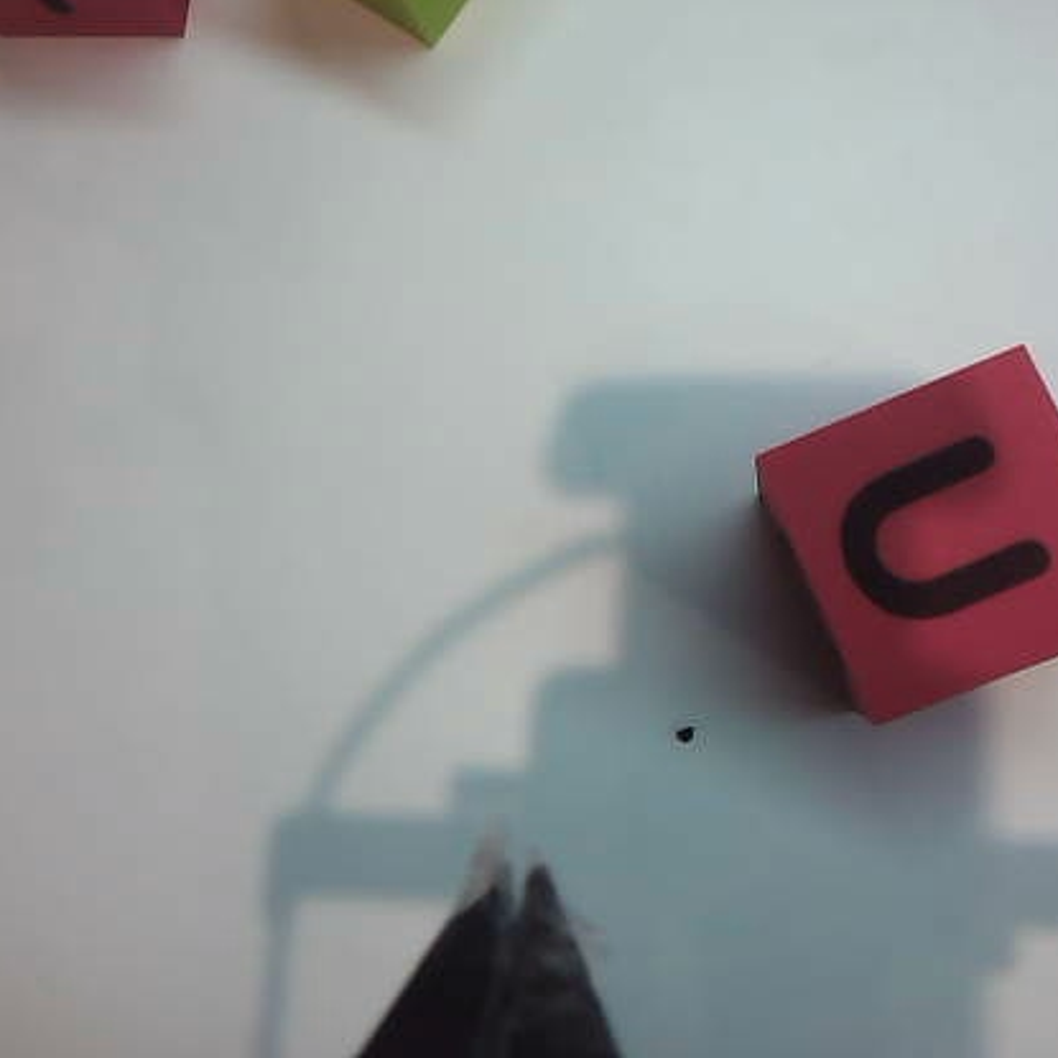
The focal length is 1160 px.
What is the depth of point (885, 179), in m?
0.258
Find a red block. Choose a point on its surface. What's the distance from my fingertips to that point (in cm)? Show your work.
Where the fingertips would meet: pixel (513, 894), depth: about 9.6 cm
Red block: pixel (944, 516), depth: about 19.5 cm
Ahead = object depth - fingertip depth = 19.5 - 9.6 = 9.9 cm
Right of the fingertips: about 6.3 cm
Down from the fingertips: about -2.5 cm
Distance = sqrt(ahead^2 + right^2 + down^2) = sqrt(9.9^2 + 6.3^2 + (-2.5)^2) = 12.0 cm
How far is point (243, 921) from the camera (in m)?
0.246
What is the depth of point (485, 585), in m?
0.253
